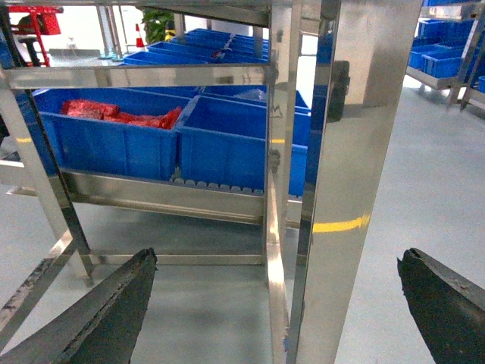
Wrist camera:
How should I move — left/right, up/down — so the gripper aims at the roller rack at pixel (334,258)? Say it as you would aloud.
right: five centimetres and down: seven centimetres
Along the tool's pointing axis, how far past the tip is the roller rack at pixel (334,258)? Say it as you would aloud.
eight centimetres
